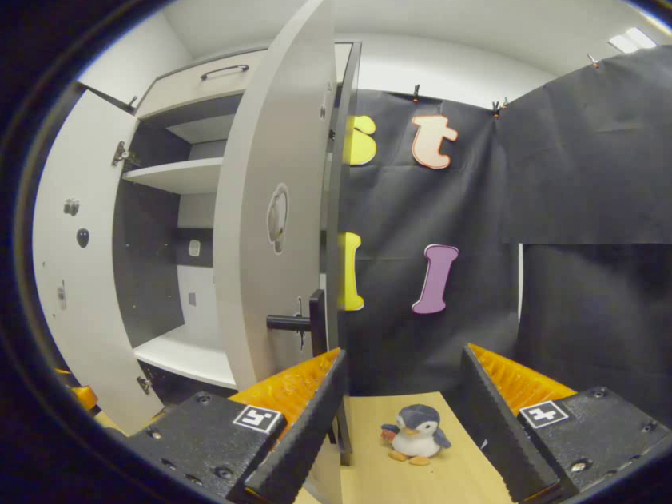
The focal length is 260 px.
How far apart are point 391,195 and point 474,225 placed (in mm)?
339

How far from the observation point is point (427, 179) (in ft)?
2.805

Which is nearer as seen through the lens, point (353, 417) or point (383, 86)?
point (353, 417)

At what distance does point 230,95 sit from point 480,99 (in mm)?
1153

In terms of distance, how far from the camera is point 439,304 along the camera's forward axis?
868 mm

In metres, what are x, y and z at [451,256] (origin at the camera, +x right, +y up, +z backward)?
(0.416, -0.021, -0.854)

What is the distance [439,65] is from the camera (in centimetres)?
96.1

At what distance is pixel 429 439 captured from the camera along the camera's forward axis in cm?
46.2

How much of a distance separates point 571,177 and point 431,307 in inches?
27.89

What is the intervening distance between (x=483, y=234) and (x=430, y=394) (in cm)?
77.9

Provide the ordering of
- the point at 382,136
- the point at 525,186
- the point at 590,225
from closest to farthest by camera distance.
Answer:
the point at 590,225 → the point at 525,186 → the point at 382,136

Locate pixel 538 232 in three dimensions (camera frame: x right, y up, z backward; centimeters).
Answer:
(63.5, 7.3, -62.4)

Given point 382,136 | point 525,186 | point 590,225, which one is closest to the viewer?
point 590,225

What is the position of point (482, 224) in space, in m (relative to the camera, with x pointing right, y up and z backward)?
(0.543, 0.121, -0.838)

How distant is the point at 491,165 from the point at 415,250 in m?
0.518

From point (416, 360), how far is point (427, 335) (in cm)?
13.2

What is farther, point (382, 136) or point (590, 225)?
point (382, 136)

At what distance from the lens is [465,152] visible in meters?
0.852

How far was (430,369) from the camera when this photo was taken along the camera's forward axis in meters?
0.891

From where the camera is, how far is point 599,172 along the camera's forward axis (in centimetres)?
36.4

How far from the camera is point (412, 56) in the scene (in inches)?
38.65

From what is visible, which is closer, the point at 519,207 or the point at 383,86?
the point at 519,207

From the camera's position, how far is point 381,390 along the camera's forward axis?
0.914 m
